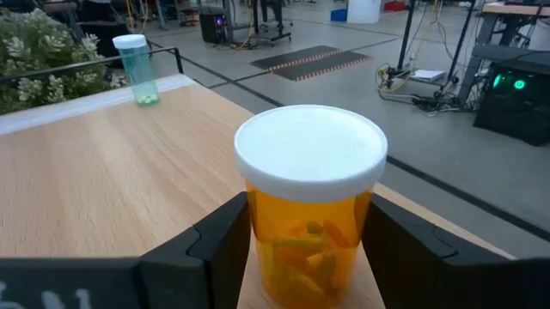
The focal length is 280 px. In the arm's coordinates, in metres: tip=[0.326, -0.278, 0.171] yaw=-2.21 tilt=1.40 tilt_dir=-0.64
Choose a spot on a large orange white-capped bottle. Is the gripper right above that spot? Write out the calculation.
Large orange white-capped bottle: pixel (310, 214)
Where the gripper would land: (307, 206)
Offset right in the picture: about -0.001 m
Offset up in the picture: about -0.022 m
Picture right, in the arm's axes = (cos(yaw), sin(yaw)) = (cos(-2.21), sin(-2.21)) = (-0.597, -0.803)
Picture up, in the arm's axes = (-sin(yaw), cos(yaw)) = (0.803, -0.597)
Move = offset right * picture right + offset up * picture up = -0.001 * (-0.597, -0.803) + (-0.022) * (0.803, -0.597) = (-0.017, 0.014) m
Goal = tip + move = (0.326, -0.278) + (-0.017, 0.014) = (0.309, -0.264) m
Length of the move = sqrt((-0.017)^2 + 0.014^2) = 0.022 m
Lined up (within 0.02 m)? 0.022 >= 0.02, so no
